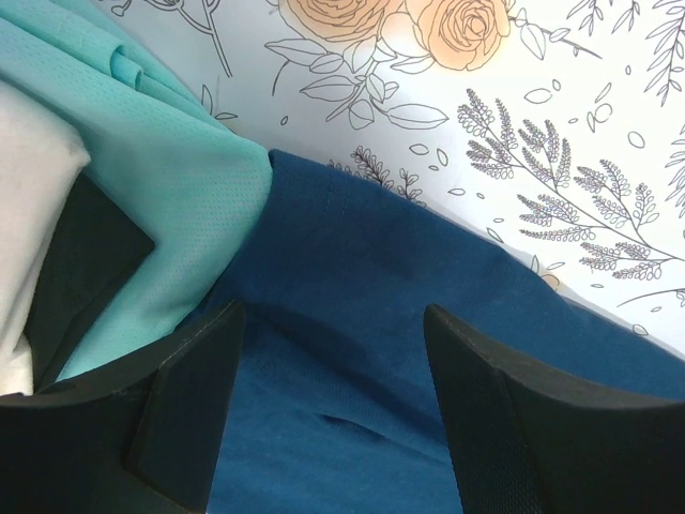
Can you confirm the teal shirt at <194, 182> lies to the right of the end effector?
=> No
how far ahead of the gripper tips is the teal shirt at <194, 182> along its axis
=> Around 2 cm
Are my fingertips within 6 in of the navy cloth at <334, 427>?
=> Yes
